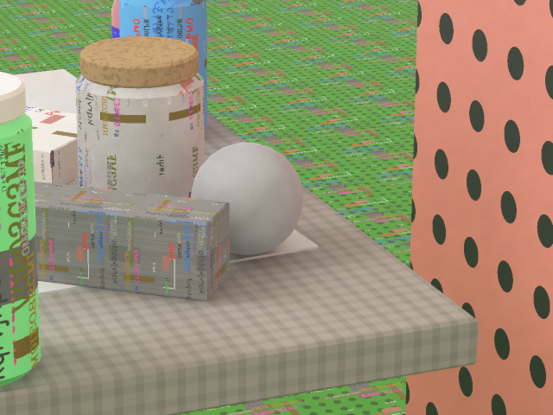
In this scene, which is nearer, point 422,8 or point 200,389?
point 200,389

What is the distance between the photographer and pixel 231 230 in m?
1.11

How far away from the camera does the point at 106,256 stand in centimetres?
107.7

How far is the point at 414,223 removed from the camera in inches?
64.89

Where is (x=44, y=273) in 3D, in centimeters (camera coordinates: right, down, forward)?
(-13.3, 3.8, 109.3)

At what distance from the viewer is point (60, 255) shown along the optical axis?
3.564 feet

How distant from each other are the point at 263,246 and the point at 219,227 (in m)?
0.05

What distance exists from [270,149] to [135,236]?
0.11 meters

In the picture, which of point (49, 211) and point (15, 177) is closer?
point (15, 177)

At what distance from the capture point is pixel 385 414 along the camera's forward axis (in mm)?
2640

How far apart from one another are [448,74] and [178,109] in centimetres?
43.1

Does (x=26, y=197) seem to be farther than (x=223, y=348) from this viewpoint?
No

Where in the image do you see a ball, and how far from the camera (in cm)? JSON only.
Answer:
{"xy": [252, 194], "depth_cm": 109.9}

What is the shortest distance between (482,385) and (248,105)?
2.53 meters

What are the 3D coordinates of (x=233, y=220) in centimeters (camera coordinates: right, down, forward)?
(-2.5, 0.7, 110.2)

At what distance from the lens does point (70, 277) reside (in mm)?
1089

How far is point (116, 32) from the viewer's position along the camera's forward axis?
138.8cm

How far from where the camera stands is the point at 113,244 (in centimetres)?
107.4
